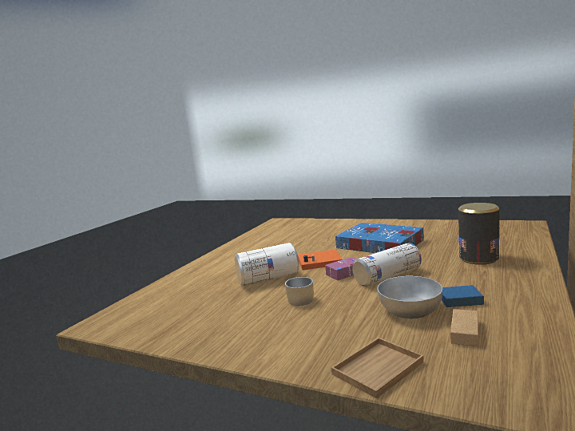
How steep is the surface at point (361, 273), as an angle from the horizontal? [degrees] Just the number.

90

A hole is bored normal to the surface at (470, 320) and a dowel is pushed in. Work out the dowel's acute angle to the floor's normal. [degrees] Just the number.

0

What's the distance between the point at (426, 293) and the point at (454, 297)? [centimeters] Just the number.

4

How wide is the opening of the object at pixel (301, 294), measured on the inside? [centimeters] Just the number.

5

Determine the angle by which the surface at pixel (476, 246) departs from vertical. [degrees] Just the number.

0

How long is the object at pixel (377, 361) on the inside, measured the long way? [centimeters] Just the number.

9

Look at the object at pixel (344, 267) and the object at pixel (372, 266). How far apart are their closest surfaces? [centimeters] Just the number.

3

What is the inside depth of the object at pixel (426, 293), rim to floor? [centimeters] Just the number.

3

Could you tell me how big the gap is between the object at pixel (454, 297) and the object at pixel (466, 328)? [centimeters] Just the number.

4

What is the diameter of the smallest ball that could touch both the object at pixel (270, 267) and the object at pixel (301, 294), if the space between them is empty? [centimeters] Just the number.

8

